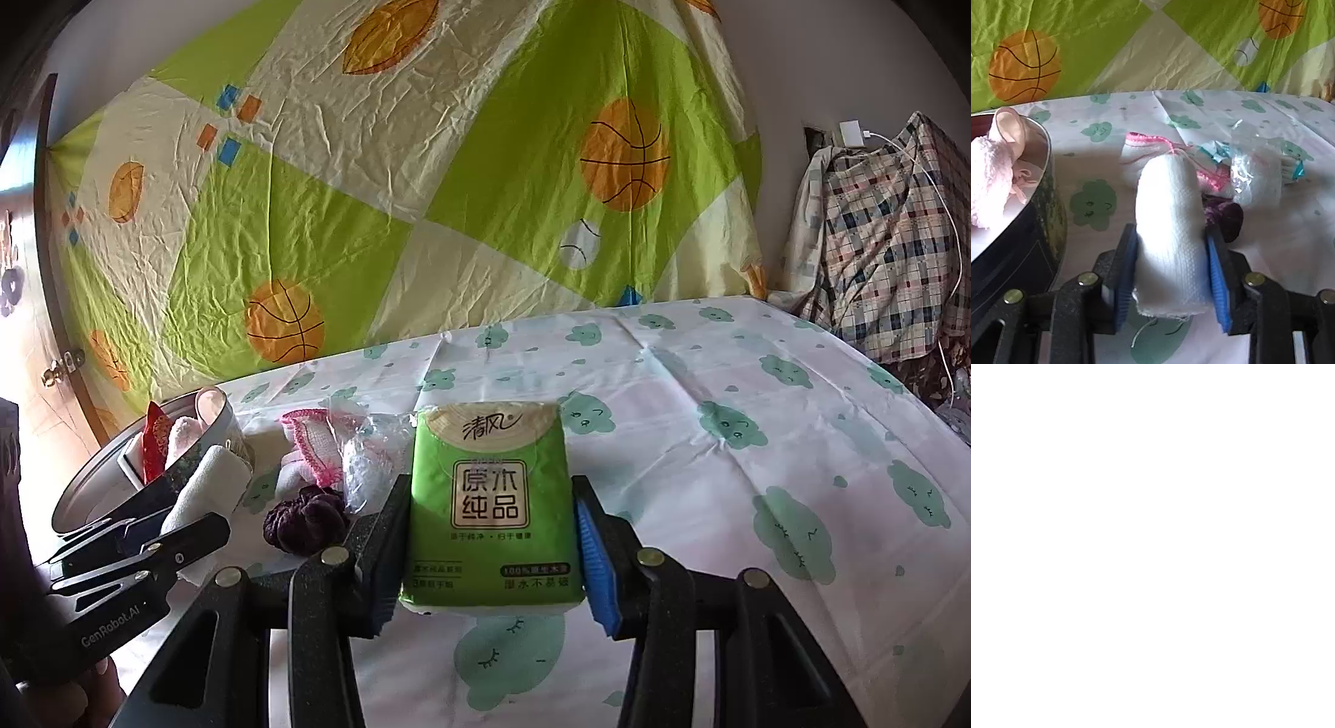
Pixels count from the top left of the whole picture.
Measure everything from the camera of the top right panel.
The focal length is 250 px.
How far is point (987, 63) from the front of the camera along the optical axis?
350 mm

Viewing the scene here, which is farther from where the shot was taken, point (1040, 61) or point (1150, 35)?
point (1150, 35)

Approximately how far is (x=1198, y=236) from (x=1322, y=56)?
63.1 cm

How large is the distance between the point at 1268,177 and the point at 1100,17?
1.252ft

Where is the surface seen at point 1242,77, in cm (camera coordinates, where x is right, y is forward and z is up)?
(20.2, 51.0, 23.6)

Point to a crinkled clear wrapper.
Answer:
[1255, 171]

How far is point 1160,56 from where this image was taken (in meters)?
0.454

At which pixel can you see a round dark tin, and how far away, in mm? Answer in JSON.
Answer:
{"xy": [1027, 249], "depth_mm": 125}

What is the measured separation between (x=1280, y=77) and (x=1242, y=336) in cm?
59.0

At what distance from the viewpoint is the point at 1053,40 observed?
0.367 meters

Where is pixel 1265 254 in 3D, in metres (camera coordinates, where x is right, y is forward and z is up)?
(0.086, 0.176, -0.058)

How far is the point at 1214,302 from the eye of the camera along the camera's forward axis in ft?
0.309

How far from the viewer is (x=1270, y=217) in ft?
0.689

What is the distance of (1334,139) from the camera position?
0.352 m

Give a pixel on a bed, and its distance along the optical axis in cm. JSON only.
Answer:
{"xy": [1322, 216], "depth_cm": 20.6}

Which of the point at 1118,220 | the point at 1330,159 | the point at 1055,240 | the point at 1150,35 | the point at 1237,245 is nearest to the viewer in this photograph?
the point at 1055,240

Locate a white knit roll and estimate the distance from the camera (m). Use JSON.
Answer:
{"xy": [1170, 212], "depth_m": 0.110}

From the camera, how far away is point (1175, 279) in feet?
0.318

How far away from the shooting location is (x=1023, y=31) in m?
0.337

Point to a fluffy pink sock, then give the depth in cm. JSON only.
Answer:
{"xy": [986, 183], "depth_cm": 16.3}

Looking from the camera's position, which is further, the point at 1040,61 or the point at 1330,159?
the point at 1040,61

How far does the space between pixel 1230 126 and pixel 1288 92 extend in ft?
1.079

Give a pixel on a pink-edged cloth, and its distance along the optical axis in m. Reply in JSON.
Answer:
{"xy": [1142, 146], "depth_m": 0.215}
